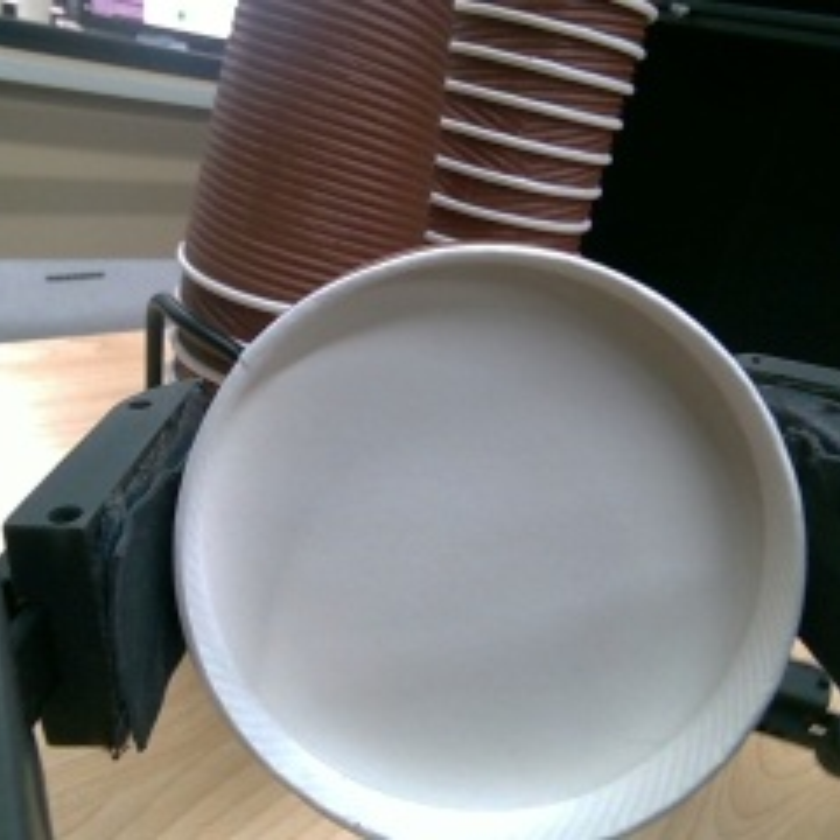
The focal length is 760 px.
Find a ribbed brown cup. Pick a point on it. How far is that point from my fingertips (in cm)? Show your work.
Where the fingertips would meet: at (460, 470), depth ≈ 11.4 cm
Ribbed brown cup: at (316, 173), depth ≈ 22.8 cm
Forward = object depth - fingertip depth = 22.8 - 11.4 = 11.4 cm
Right of the fingertips ≈ -3.3 cm
Down from the fingertips ≈ -8.2 cm
Distance = √(forward² + right² + down²) = √(11.4² + (-3.3)² + (-8.2)²) = 14.4 cm
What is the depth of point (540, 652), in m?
0.089
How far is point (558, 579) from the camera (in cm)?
8.9
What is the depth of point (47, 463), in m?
0.384
